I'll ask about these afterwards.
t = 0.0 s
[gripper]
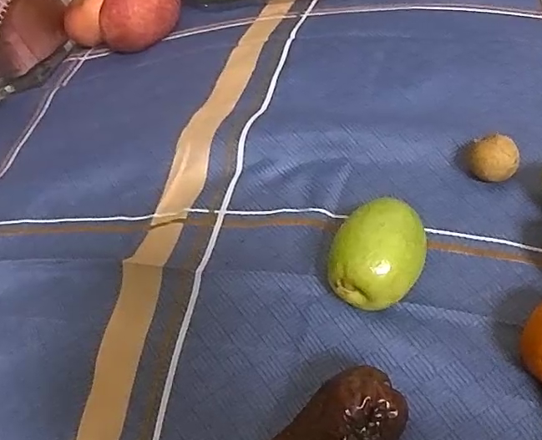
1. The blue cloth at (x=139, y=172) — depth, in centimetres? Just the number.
32.5
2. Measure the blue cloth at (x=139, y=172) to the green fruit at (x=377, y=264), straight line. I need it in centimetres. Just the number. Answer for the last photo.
18.6
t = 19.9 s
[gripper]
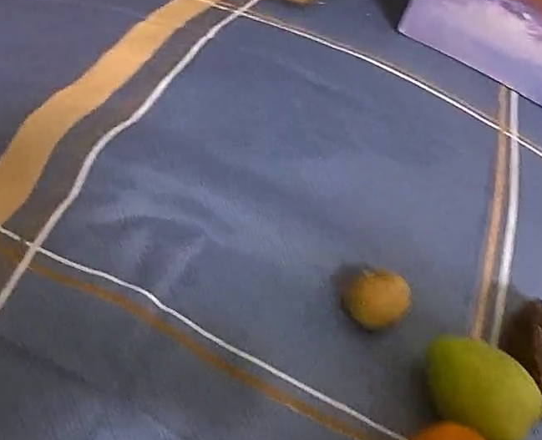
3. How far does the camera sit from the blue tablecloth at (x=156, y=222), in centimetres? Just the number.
21.6
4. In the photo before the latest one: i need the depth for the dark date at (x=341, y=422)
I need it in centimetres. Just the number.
16.4
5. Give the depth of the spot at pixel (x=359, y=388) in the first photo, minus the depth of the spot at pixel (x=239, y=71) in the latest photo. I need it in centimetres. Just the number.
-12.1
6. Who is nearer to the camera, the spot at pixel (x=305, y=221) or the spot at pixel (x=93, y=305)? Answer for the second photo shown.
spot at pixel (x=93, y=305)
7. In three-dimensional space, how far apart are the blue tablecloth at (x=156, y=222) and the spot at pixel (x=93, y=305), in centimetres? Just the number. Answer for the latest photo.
4.6
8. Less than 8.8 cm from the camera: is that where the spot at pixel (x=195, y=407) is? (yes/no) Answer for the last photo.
No.
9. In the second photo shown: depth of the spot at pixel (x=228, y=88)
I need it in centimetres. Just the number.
27.7
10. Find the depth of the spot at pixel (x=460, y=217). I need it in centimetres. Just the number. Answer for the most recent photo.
25.4
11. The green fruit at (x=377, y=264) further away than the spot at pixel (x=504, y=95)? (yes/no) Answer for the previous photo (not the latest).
No.
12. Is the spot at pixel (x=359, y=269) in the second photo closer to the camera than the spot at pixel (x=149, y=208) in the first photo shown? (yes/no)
Yes.
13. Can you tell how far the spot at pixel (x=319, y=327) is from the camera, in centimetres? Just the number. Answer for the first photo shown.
21.8
